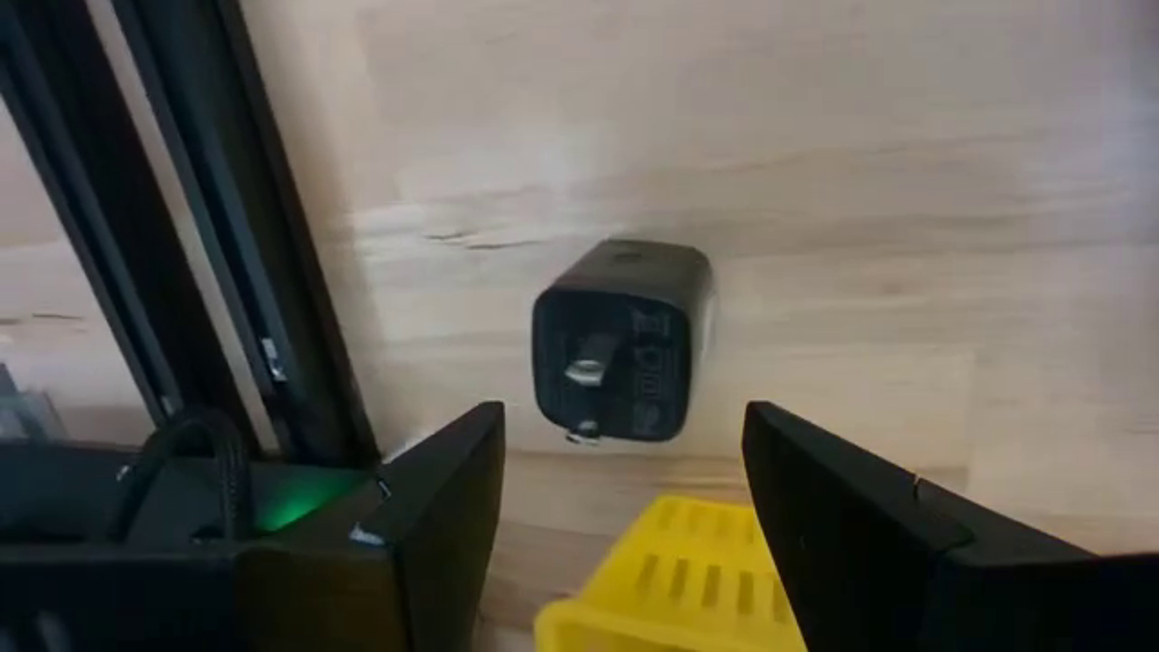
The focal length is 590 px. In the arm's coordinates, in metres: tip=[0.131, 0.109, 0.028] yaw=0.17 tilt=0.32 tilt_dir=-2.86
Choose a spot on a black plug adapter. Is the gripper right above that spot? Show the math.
Black plug adapter: pixel (618, 316)
Spot straight below the gripper: (649, 408)
Offset right in the image ≈ -0.007 m
Offset up in the image ≈ 0.019 m
Image right, in the arm's axes = (cos(yaw), sin(yaw)) = (cos(0.17), sin(0.17)) = (0.986, 0.169)
Image up, in the arm's axes = (-sin(yaw), cos(yaw)) = (-0.169, 0.986)
Move = offset right × image right + offset up × image up = -0.007 × (0.986, 0.169) + 0.019 × (-0.169, 0.986) = (-0.010, 0.018) m
Goal = tip + move = (0.131, 0.109) + (-0.010, 0.018) = (0.121, 0.127) m
Distance to move = √((-0.010)² + 0.018²) = 0.021 m
Lined up (within 0.02 m)? 0.021 ≥ 0.02, so no
